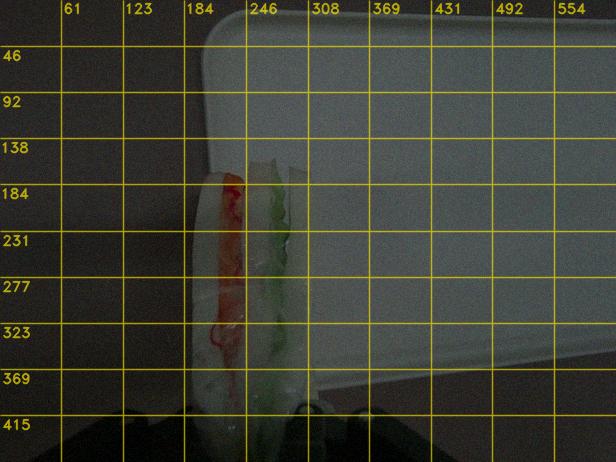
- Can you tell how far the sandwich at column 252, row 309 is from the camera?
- 13 cm.
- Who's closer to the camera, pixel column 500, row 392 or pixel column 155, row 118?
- Pixel column 155, row 118.
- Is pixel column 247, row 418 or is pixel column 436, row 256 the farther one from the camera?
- Pixel column 436, row 256.
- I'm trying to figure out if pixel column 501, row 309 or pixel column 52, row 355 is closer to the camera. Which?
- Pixel column 52, row 355.
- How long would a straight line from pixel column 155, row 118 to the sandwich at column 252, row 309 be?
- 18 cm.
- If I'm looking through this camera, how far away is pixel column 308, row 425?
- 11 cm.
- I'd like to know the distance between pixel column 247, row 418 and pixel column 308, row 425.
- 2 cm.
